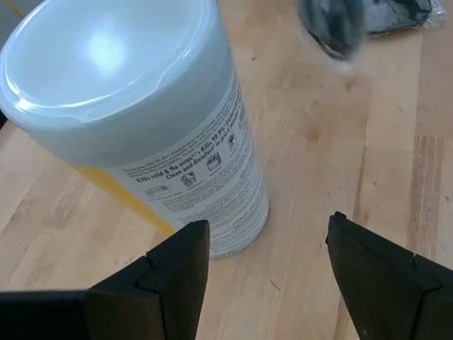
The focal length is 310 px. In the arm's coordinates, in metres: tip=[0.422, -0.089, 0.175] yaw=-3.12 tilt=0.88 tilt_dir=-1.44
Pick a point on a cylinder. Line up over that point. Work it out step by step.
Cylinder: pixel (131, 123)
Spot straight below the gripper: (278, 298)
Error right in the image: about -0.049 m
Error up in the image: about 0.038 m
Image right, in the arm's axes = (cos(yaw), sin(yaw)) = (cos(-3.12), sin(-3.12)) = (-1.000, -0.022)
Image up, in the arm's axes = (-sin(yaw), cos(yaw)) = (0.022, -1.000)
Move = error right * image right + error up * image up = -0.049 * (-1.000, -0.022) + 0.038 * (0.022, -1.000) = (0.050, -0.037) m
Goal = tip + move = (0.422, -0.089) + (0.050, -0.037) = (0.472, -0.126) m
Length of the move = sqrt(0.050^2 + (-0.037)^2) = 0.062 m
Lined up before the move (within 0.02 m)? 0.062 >= 0.02, so no
